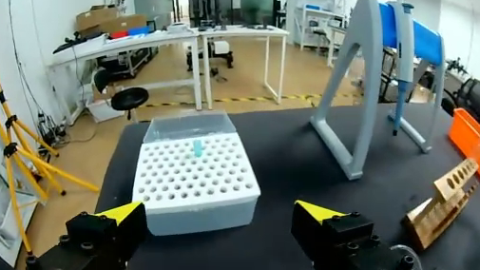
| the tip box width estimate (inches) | 5.2 |
